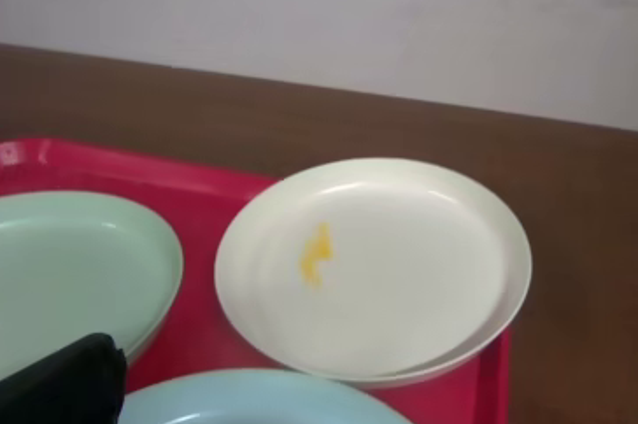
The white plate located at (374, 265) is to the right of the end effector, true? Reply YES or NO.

NO

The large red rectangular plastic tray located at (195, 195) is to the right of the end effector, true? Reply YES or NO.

NO

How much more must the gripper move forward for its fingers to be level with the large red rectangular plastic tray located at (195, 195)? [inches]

12.1

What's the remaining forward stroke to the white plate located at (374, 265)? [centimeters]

22.5

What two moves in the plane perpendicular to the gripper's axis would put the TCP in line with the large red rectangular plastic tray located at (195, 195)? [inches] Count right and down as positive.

[-5.9, 5.3]

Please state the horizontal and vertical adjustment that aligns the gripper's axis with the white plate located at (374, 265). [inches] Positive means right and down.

[-0.5, 5.5]

